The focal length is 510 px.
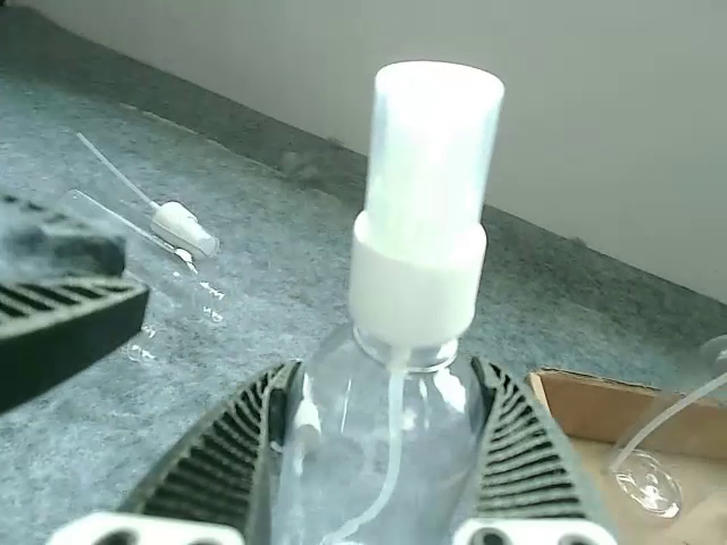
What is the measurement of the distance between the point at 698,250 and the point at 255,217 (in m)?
0.34

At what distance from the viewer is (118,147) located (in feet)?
1.34

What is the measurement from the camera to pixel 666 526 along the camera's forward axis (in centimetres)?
23.8

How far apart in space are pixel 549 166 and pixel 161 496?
0.41 metres

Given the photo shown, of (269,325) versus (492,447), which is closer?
(492,447)

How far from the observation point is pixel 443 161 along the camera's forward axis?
6.7cm

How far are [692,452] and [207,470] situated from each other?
0.911 ft

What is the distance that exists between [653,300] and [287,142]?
0.34 m

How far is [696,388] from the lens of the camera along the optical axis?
21.5 cm

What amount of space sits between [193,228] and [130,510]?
26.7 centimetres

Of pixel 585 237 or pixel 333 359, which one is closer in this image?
pixel 333 359

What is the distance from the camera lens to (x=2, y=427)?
0.694 feet

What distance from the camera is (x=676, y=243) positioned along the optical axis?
0.41m

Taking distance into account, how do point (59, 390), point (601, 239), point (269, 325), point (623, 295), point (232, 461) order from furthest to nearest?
1. point (601, 239)
2. point (623, 295)
3. point (269, 325)
4. point (59, 390)
5. point (232, 461)

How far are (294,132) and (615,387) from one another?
1.230ft

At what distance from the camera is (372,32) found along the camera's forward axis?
0.44 meters

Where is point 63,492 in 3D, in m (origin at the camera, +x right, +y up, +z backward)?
(-0.120, -0.084, -0.197)

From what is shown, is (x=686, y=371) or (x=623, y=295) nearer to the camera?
(x=686, y=371)

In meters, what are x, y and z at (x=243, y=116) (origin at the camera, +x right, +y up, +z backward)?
(-0.131, 0.155, -0.506)

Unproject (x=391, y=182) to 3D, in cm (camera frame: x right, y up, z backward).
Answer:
(0.2, 1.3, -7.2)

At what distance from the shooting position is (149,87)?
0.51 m

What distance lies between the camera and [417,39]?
1.392 ft

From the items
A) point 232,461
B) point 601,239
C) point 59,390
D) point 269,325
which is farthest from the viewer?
point 601,239
